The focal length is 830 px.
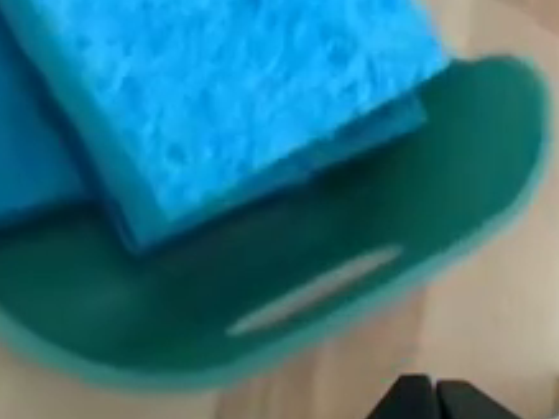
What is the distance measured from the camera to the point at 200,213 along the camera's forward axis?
12.2cm

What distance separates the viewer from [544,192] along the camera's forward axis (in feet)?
0.71

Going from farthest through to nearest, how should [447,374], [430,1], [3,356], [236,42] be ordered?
[430,1] → [447,374] → [3,356] → [236,42]

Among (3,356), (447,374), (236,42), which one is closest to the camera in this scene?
(236,42)

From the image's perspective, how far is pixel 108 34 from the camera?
0.385 ft

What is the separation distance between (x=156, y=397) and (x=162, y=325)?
0.048 ft

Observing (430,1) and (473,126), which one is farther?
(430,1)

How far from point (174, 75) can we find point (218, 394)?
0.07 meters

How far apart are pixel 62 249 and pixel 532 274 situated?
0.12m

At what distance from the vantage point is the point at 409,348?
185mm

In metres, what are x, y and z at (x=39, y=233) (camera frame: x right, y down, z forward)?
(-0.042, 0.005, 0.151)

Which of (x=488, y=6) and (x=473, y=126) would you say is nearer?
(x=473, y=126)

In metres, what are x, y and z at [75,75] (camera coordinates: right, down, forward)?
(-0.027, -0.018, 0.115)

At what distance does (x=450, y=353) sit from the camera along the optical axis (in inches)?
7.48

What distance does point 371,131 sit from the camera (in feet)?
0.47

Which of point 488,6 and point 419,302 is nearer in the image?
point 419,302

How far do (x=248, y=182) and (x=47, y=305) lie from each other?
0.161 ft

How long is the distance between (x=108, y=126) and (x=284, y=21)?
0.03 m

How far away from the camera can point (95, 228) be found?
0.16 m

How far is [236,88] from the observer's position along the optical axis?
124 millimetres

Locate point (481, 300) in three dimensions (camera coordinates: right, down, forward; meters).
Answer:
(0.050, 0.022, 0.199)

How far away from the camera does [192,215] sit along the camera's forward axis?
0.398 ft
